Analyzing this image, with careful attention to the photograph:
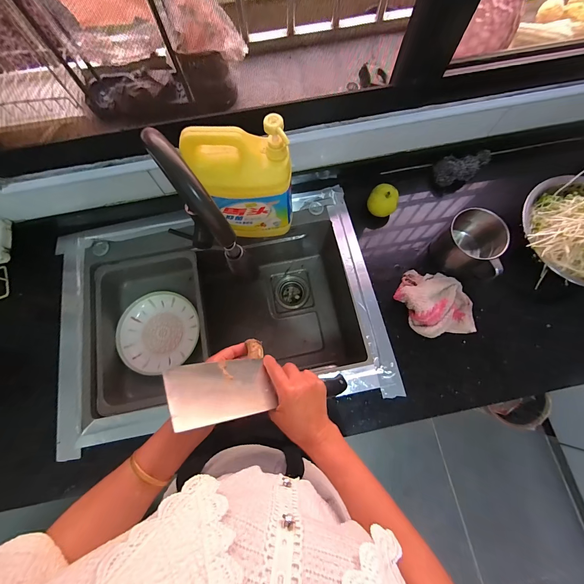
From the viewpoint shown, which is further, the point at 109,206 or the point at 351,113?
the point at 109,206

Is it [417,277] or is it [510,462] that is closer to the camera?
[417,277]

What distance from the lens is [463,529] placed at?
1.205 metres

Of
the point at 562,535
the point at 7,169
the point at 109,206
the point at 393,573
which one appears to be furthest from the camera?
the point at 562,535

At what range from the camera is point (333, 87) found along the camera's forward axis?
2.075 ft

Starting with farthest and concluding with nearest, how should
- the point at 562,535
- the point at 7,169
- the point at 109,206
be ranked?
the point at 562,535, the point at 109,206, the point at 7,169

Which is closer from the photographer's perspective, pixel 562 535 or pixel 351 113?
pixel 351 113

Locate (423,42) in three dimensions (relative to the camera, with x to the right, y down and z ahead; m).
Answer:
(0.225, -0.429, 0.466)

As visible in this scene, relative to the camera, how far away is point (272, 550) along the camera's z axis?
0.642 ft

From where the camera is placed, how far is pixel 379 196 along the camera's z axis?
0.632 m

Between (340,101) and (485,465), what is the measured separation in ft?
5.179

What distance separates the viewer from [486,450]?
125.0 centimetres

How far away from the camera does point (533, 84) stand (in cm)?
58.0

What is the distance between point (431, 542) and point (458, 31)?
66.47 inches

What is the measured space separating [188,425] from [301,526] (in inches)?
5.94

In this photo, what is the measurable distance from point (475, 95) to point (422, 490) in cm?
145.7

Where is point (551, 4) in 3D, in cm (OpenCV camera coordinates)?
(60.9, -67.2, 63.6)

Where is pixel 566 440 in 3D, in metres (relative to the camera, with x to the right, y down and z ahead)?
(1.320, 0.712, 1.307)

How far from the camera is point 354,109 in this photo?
0.550 meters

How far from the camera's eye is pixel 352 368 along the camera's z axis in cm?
59.4

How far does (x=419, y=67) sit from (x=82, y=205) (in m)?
0.774

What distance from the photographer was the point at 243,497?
23.9 cm

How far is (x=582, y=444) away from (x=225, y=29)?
199.1cm
